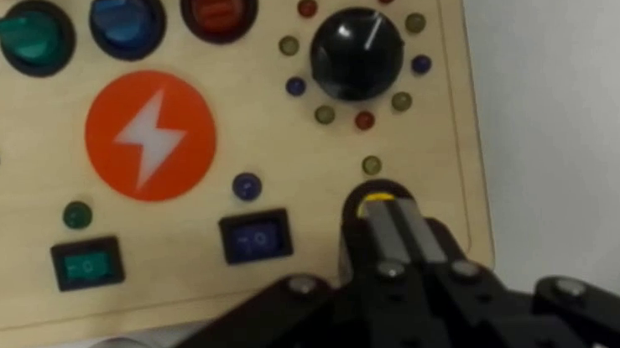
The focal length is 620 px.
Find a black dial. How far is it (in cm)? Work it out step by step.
Pixel: (357, 46)
Opposite edges: (310, 54), (403, 54)
Apparent size = 403 - 310 = 93 px
Real size ≈ 2.6 cm
Depth = focal length × real size / apparent size = 620 × 2.6 / 93 = 17.3 cm
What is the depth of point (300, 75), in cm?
18.3
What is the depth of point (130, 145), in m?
0.187
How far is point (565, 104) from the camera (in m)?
0.209
